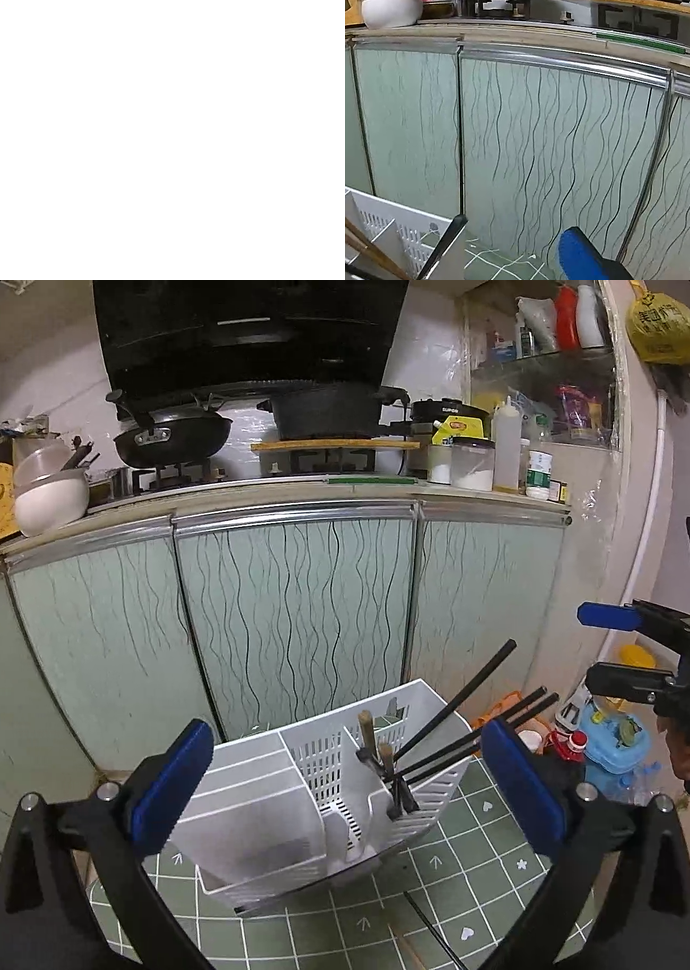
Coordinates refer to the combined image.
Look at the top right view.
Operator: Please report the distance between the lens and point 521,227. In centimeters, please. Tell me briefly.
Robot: The distance between the lens and point 521,227 is 71.9 centimeters.
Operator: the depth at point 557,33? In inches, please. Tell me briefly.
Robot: Point 557,33 sits 20.9 inches from the camera.
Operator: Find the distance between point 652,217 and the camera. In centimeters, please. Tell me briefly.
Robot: From the lens, point 652,217 is about 51.7 centimeters away.
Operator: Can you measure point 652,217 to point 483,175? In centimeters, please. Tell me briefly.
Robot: Between point 652,217 and point 483,175, the distance is 41.7 centimeters.
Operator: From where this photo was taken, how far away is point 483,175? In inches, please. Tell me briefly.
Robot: Along the camera's viewing axis, point 483,175 is 28.5 inches out.
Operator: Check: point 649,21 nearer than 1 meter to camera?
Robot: Yes.
